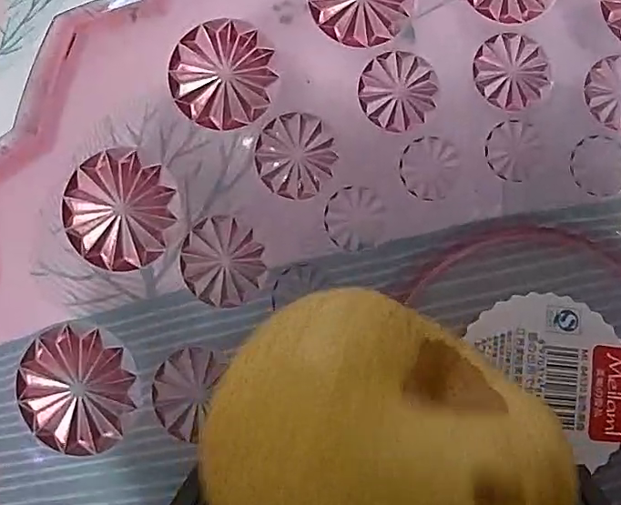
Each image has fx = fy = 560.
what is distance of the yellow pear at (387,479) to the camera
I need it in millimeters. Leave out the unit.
69

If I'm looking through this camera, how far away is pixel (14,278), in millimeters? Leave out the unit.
112

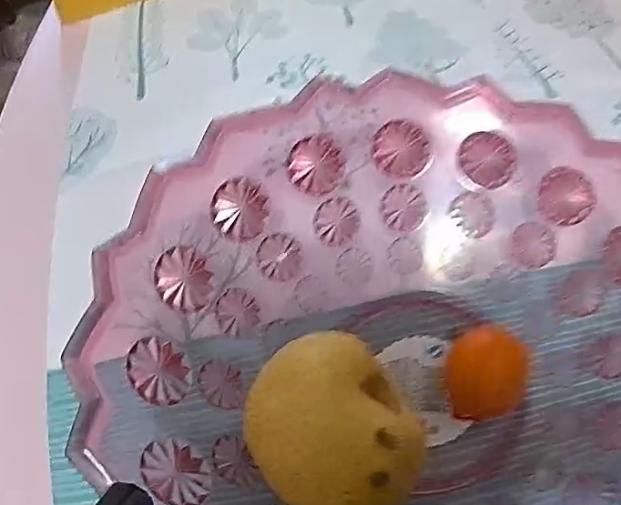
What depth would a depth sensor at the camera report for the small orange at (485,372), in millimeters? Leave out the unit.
209

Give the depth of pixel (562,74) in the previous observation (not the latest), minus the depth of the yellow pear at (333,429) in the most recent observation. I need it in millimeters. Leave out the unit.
-28

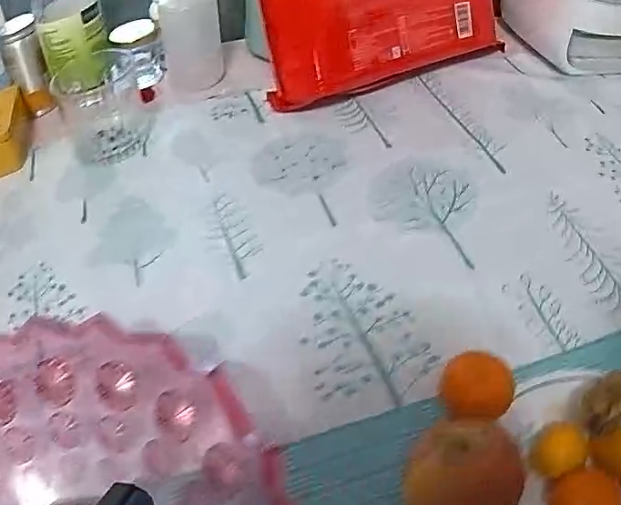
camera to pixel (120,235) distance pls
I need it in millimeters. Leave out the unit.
442

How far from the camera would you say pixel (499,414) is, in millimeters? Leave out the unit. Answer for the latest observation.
310

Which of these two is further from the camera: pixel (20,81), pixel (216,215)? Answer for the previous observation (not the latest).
pixel (20,81)

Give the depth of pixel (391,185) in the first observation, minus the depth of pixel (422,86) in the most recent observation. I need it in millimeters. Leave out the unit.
-421

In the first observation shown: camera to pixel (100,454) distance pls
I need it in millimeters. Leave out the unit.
111

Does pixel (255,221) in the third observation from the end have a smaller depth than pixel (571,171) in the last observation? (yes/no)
Yes.

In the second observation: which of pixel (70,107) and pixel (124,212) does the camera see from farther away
pixel (70,107)

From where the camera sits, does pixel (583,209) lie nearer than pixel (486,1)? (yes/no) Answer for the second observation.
Yes.

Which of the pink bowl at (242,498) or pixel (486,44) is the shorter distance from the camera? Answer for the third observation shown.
pink bowl at (242,498)

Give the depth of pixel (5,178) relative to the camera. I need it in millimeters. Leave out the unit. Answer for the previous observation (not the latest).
351

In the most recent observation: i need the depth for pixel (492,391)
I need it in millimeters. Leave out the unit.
306

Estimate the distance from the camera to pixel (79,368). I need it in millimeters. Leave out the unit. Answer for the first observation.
116

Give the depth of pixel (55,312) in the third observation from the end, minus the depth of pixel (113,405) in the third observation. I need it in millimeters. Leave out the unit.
-186

